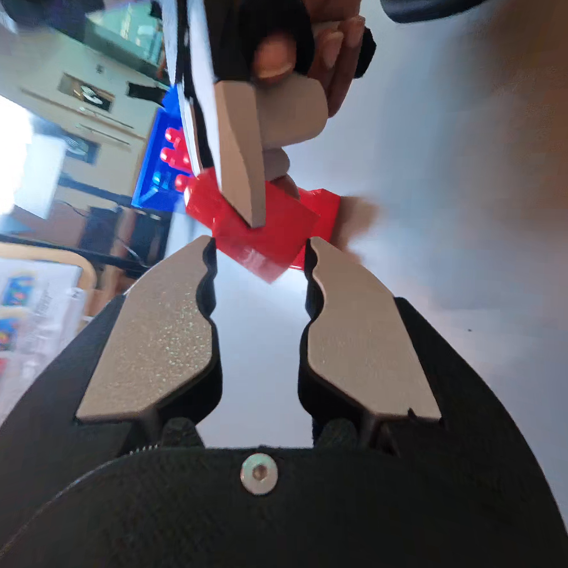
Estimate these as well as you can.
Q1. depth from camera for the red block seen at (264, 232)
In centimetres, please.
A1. 13.2 centimetres.

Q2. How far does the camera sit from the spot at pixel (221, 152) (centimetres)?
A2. 11.7 centimetres.

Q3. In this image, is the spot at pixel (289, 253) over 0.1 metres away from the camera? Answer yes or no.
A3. Yes.

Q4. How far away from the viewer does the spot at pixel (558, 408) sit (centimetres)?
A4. 12.2 centimetres.

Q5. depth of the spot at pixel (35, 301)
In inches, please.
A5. 17.2 inches.

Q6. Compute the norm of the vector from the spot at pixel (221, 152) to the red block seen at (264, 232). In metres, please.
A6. 0.036 metres.

